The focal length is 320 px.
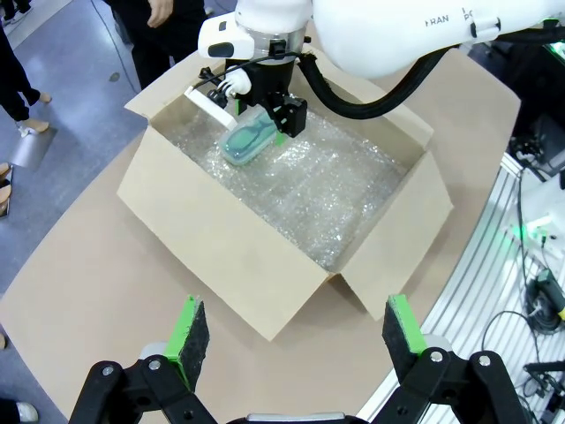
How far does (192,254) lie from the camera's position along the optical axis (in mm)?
442

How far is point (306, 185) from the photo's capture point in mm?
521

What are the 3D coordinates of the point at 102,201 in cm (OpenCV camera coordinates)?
(-31.7, -2.7, 50.5)

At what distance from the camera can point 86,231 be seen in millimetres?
485

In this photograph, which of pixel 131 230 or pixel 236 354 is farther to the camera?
pixel 131 230

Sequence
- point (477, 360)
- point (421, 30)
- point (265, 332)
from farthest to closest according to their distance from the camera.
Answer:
point (265, 332)
point (421, 30)
point (477, 360)

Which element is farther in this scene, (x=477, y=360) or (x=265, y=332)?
(x=265, y=332)

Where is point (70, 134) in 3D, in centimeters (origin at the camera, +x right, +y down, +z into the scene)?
(-125.6, -48.6, 156.3)

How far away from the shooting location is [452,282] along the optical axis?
637mm

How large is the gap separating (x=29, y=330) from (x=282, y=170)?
1.779ft

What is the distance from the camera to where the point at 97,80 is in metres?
1.706

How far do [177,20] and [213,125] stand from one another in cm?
65.0

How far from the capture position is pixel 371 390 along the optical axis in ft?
1.404

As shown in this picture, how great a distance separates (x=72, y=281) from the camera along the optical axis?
455 mm

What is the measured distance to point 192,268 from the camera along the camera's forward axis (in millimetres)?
444

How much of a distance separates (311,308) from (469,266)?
432 millimetres

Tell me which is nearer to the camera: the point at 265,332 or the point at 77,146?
the point at 265,332

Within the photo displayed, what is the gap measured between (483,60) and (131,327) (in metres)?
2.799

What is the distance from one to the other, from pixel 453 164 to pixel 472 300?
0.314m

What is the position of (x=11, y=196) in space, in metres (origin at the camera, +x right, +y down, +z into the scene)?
(-1.607, -0.121, 1.405)

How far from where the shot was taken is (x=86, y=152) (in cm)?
153.0

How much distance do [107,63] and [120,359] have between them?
6.753 feet

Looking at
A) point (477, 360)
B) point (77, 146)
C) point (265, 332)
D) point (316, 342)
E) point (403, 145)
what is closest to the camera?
point (477, 360)
